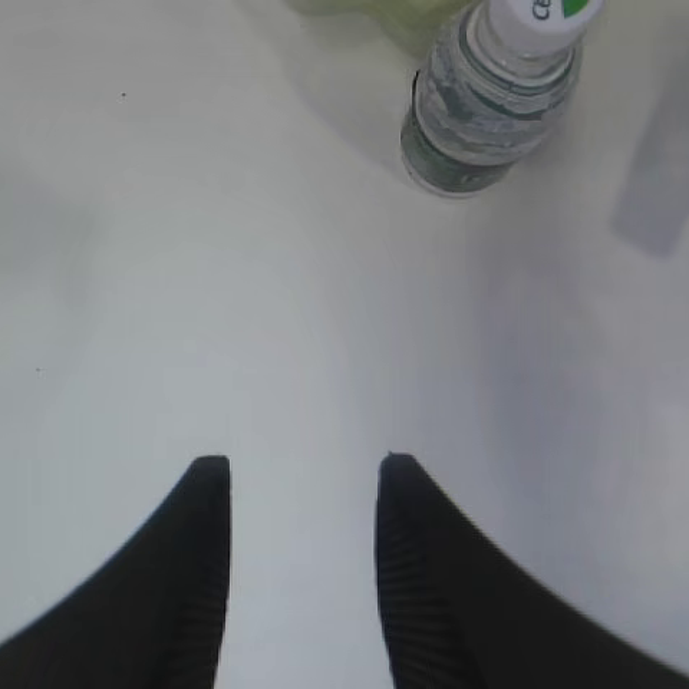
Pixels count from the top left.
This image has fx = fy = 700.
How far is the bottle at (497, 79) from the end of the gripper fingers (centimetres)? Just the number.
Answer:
18.8
